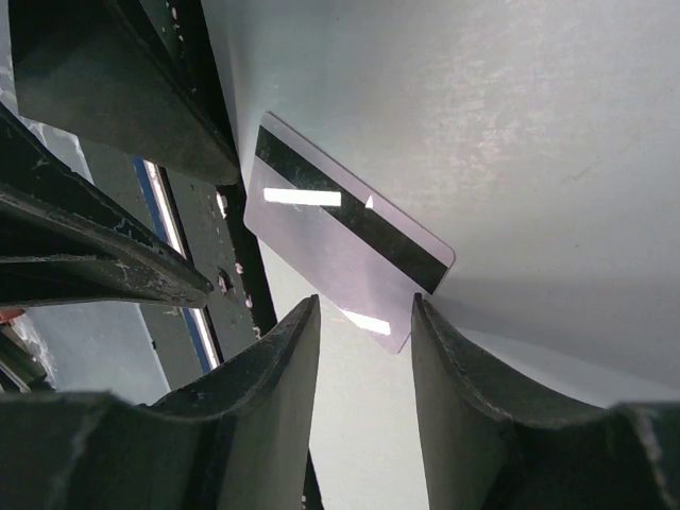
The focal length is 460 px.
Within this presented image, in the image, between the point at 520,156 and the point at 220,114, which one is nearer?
the point at 520,156

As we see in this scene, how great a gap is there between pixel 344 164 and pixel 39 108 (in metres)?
0.11

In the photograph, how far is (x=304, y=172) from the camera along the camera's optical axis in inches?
6.38

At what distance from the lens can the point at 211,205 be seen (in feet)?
0.68

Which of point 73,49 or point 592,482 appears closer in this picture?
point 592,482

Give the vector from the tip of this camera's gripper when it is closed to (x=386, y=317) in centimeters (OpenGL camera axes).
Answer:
(0.9, -0.5, -1.4)

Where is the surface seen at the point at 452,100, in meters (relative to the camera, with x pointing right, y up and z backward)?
(0.029, 0.040, -0.116)

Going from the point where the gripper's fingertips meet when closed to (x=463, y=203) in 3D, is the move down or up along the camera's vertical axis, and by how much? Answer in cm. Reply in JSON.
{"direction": "up", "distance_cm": 3.1}

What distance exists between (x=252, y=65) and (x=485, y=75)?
0.09 metres

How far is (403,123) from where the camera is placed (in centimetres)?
12.8

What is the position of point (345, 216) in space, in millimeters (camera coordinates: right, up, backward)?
(2, 13, -157)

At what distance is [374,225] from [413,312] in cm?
3.2

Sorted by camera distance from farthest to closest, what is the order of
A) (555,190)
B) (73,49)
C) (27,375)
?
(27,375) > (73,49) > (555,190)

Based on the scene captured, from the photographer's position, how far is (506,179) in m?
0.12

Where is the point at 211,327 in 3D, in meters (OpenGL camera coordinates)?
(-0.071, -0.041, -0.261)

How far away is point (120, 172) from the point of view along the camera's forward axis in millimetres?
249

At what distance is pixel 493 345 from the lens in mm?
137

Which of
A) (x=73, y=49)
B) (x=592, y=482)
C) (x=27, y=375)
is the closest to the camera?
(x=592, y=482)

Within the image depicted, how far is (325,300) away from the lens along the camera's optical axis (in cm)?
18.2

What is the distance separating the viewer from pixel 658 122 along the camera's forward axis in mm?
89

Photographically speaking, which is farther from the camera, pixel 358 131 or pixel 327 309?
pixel 327 309

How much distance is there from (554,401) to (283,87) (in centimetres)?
12.6

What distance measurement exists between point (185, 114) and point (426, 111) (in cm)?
9.0

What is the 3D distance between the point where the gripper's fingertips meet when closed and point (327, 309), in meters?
0.04

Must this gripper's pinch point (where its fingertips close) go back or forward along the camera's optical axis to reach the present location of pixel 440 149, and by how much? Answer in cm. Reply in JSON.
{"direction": "back", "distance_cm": 2.5}

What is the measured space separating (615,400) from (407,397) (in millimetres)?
75

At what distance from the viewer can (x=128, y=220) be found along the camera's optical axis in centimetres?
12.7
